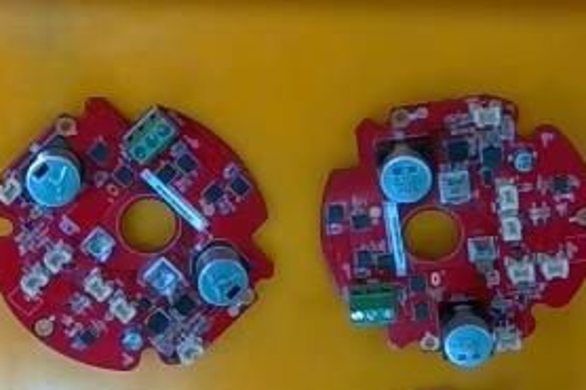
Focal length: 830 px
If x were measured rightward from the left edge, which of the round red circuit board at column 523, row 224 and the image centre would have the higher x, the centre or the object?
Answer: the object
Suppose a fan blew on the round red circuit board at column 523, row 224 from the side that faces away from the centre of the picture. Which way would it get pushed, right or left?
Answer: left
